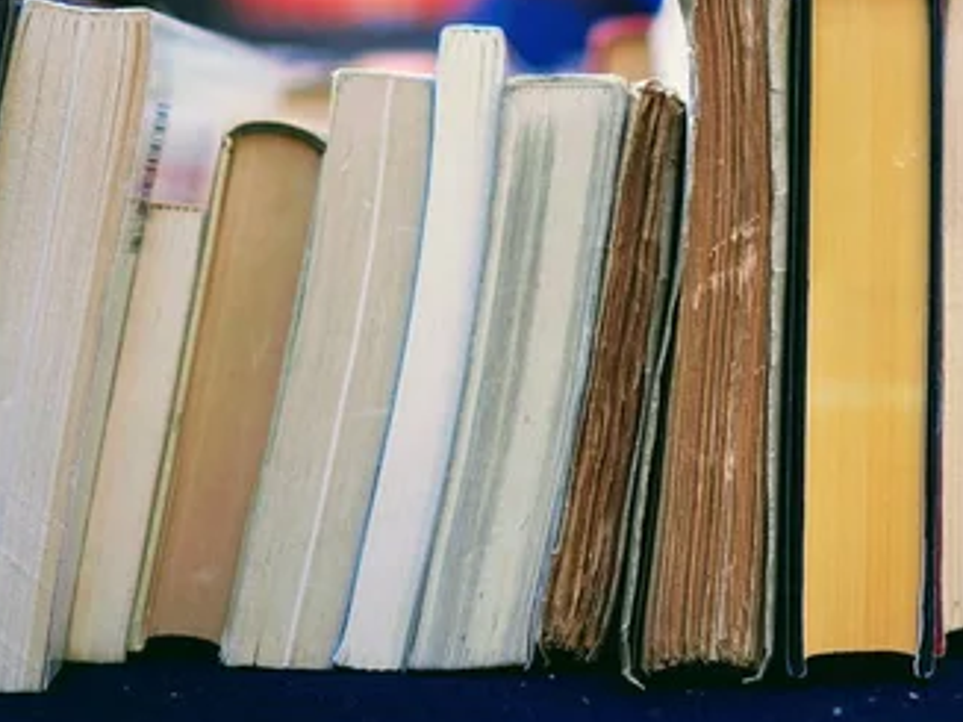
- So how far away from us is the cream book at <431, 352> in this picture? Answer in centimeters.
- about 75.9 cm
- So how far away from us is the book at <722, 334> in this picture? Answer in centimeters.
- about 74.6 cm
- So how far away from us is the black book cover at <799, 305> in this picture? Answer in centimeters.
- about 74.4 cm
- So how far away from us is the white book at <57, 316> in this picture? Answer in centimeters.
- about 74.5 cm
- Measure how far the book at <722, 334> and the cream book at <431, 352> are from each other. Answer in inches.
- about 3.4 in
